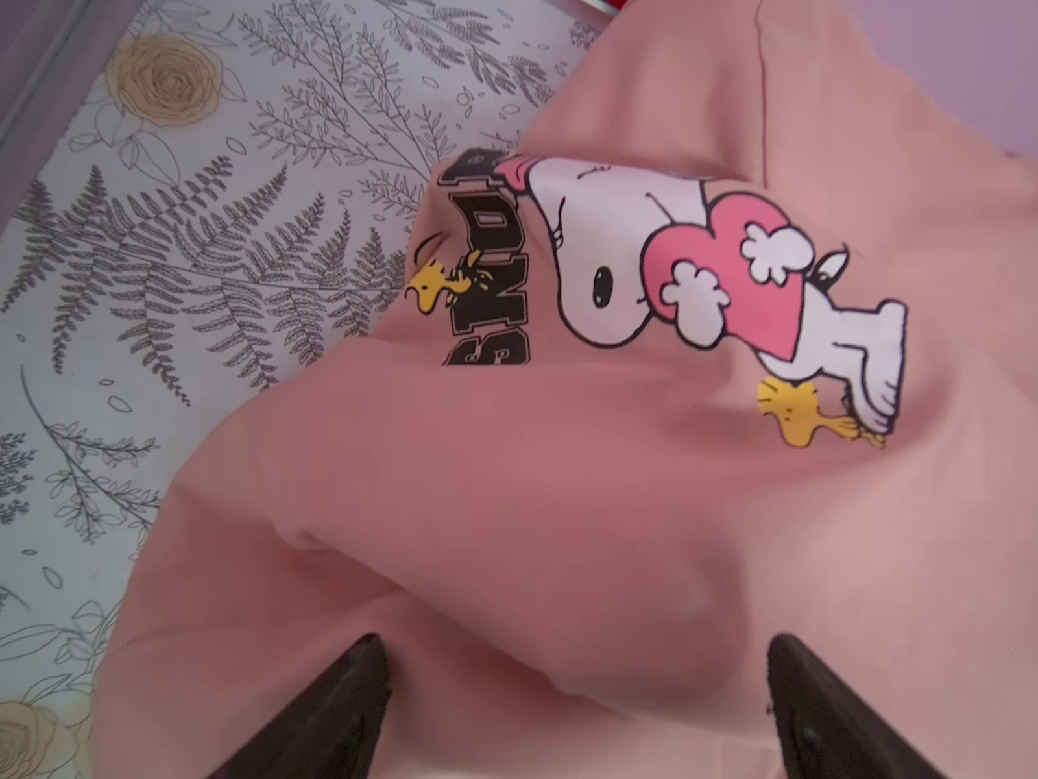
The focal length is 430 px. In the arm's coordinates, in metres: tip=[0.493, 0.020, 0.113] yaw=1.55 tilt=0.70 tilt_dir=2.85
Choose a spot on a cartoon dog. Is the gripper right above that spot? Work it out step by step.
Cartoon dog: pixel (713, 266)
Going straight down, the gripper lands at: (526, 583)
Gap right in the image ≈ 0.048 m
Gap up in the image ≈ 0.100 m
Image right, in the arm's axes = (cos(yaw), sin(yaw)) = (cos(1.55), sin(1.55)) = (0.021, 1.000)
Image up, in the arm's axes = (-sin(yaw), cos(yaw)) = (-1.000, 0.021)
Move = gap right × image right + gap up × image up = 0.048 × (0.021, 1.000) + 0.100 × (-1.000, 0.021) = (-0.099, 0.050) m
Target = tip + move = (0.493, 0.020) + (-0.099, 0.050) = (0.394, 0.070) m
Length of the move = √((-0.099)² + 0.050²) = 0.111 m
Lined up (within 0.02 m)? 0.111 ≥ 0.02, so no
